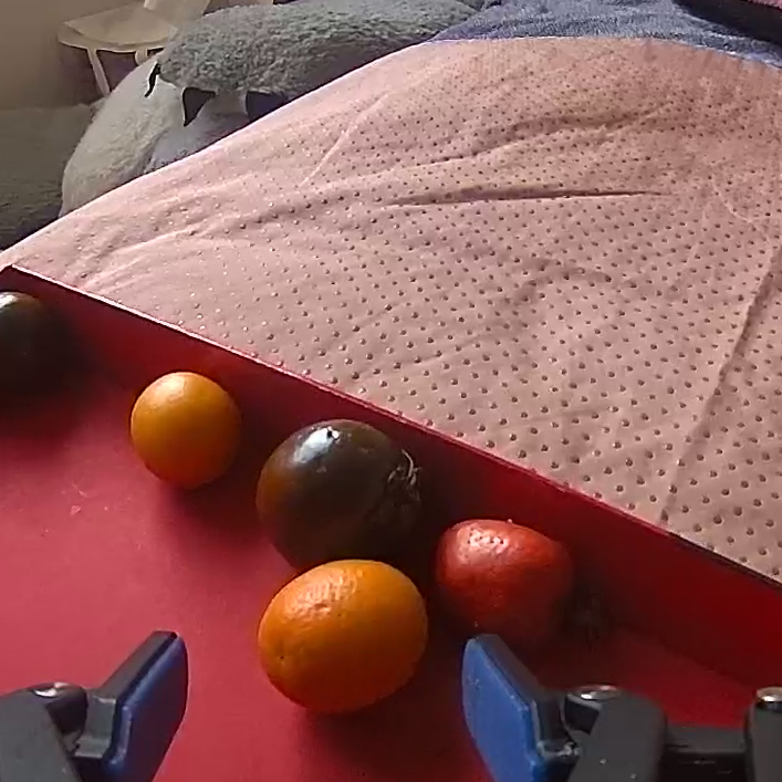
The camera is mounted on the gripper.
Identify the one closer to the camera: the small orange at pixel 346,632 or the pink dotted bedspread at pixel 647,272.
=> The small orange
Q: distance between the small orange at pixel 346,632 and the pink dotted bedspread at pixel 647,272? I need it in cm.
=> 20.1 cm
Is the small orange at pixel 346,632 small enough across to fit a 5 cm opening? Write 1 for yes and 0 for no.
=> 1
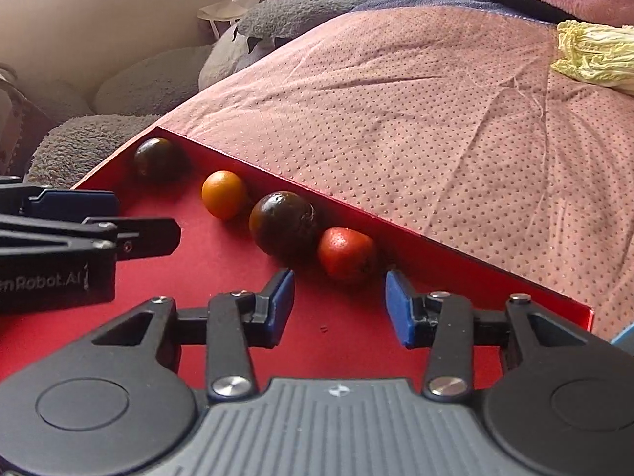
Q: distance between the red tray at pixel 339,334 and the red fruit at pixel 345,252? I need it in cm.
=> 4.3 cm
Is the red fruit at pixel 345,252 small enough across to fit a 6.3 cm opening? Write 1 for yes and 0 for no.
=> 1
